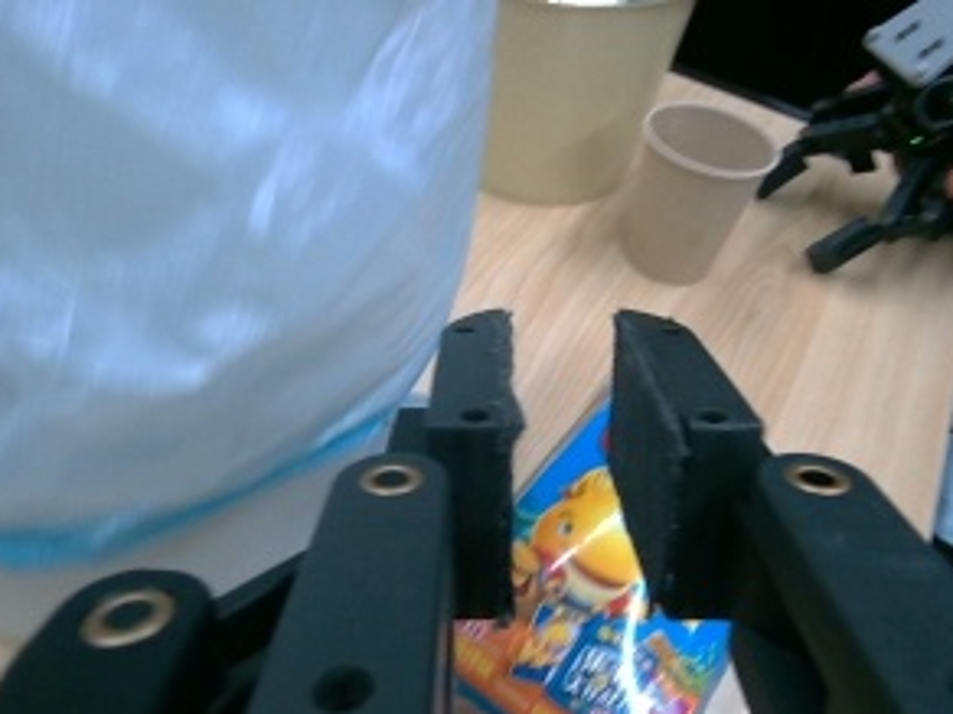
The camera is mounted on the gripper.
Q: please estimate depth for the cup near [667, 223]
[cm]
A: Somewhere near 38.8 centimeters.
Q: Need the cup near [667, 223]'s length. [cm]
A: 10.0 centimeters.
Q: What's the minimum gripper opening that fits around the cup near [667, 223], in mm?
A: It measures about 62 millimeters.
